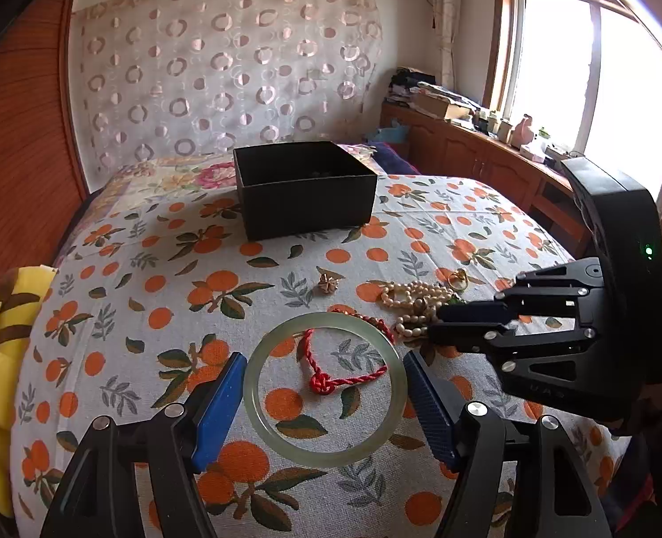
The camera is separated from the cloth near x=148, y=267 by 21.1cm.
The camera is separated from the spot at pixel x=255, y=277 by 21.3cm.
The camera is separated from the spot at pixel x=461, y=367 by 16.2cm.
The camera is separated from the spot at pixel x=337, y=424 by 13.1cm.
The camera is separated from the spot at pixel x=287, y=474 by 10.7cm.
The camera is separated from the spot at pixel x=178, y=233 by 25.2cm.
